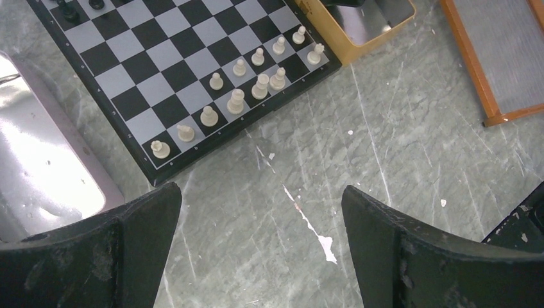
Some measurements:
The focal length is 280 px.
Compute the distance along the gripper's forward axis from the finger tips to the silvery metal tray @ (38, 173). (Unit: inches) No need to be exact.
3
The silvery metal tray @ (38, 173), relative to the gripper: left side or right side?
left
